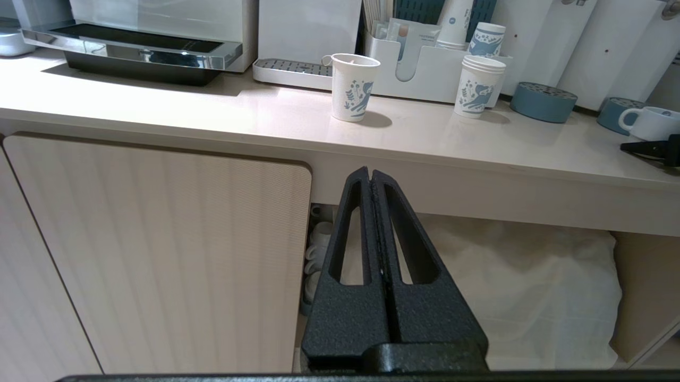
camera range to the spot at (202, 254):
56.9 centimetres
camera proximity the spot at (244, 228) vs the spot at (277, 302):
the spot at (244, 228)
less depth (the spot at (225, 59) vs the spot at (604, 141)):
the spot at (225, 59)
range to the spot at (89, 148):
46.1 centimetres
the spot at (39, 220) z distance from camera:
52.4 centimetres
